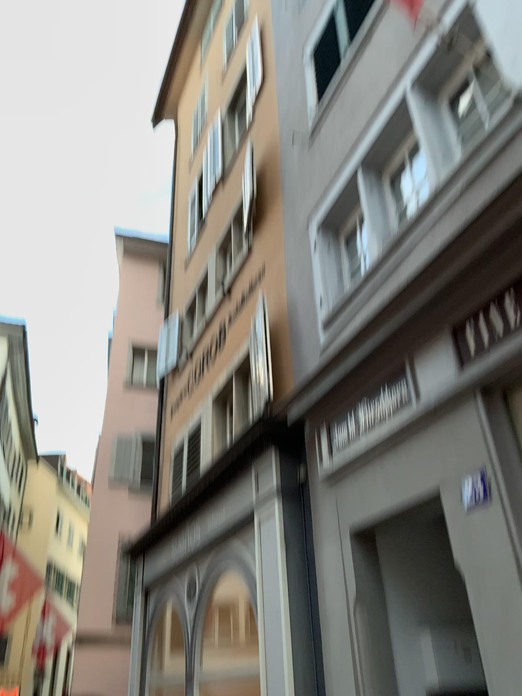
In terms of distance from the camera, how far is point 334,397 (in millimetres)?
4434

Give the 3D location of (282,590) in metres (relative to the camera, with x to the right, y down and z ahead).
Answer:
(0.18, 2.00, 4.64)

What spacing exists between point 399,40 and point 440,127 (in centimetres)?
85

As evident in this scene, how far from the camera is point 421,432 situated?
11.6ft

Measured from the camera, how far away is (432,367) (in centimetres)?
346

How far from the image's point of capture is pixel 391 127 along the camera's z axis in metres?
4.54

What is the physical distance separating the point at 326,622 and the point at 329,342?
83.1 inches

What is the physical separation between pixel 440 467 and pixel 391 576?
4.19 ft

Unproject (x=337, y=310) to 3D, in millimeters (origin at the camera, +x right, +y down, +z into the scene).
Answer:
(637, -255, 4766)

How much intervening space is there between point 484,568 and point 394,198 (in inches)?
114

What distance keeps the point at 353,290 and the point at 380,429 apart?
1182 mm

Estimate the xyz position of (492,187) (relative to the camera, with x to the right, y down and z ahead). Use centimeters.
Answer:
(125, -83, 312)

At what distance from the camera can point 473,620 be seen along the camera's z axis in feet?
9.37

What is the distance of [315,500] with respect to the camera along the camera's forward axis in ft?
15.5

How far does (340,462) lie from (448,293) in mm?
1664

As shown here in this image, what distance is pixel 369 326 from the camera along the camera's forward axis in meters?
3.61

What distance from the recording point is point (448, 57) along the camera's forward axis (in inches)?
158

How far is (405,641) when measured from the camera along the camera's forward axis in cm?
392
